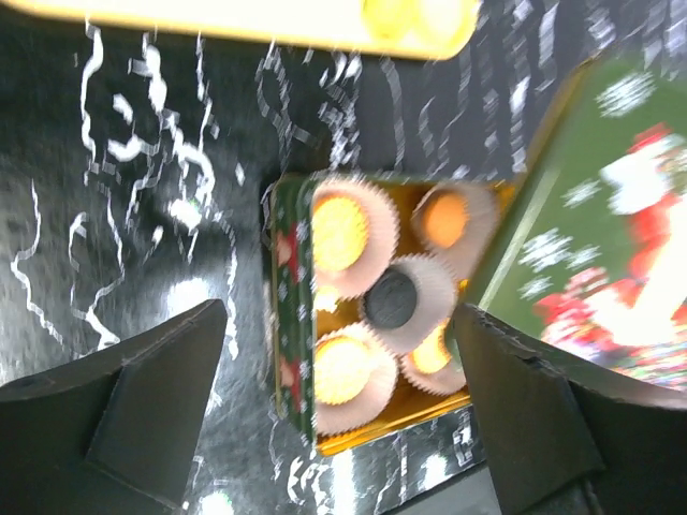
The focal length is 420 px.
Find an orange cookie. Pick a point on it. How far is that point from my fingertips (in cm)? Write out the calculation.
Where the fingertips would meet: pixel (339, 315), depth ≈ 14.9 cm
Orange cookie: pixel (444, 214), depth ≈ 31.9 cm
Forward = object depth − fingertip depth = 31.9 − 14.9 = 17.0 cm
Right of the fingertips ≈ 7.8 cm
Down from the fingertips ≈ -5.5 cm
Distance = √(forward² + right² + down²) = √(17.0² + 7.8² + (-5.5)²) = 19.5 cm
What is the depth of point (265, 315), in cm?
27.7
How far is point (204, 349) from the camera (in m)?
0.130
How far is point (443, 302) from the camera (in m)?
0.316
